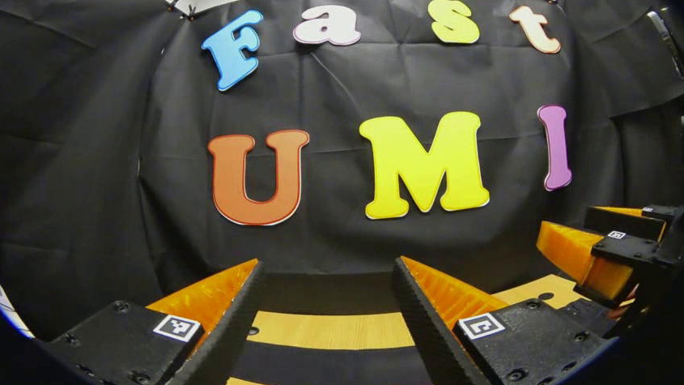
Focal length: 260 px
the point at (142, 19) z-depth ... 0.588 metres.
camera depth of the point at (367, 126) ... 0.644 metres.
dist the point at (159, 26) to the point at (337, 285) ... 1.314 metres.
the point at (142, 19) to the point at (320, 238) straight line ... 1.203 metres.
